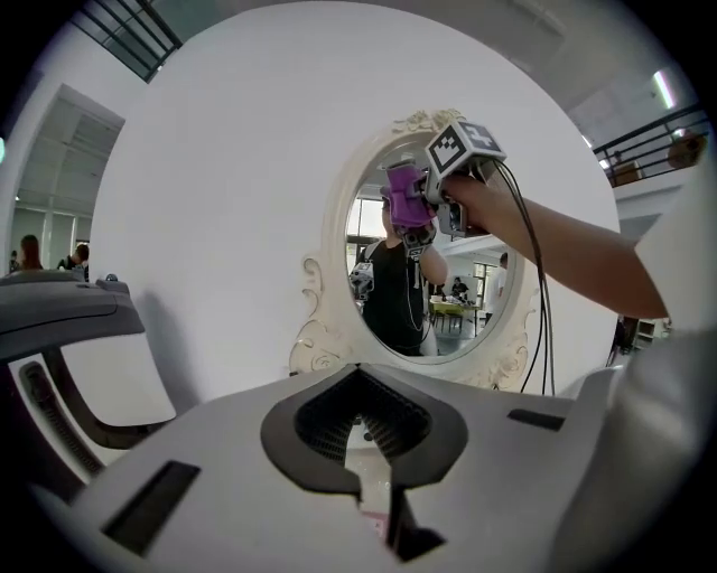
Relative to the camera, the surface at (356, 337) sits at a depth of 342mm.
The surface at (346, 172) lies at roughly 319mm from the camera.
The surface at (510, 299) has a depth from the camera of 356mm.
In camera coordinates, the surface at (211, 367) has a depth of 380mm.
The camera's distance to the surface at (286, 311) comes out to 344mm.
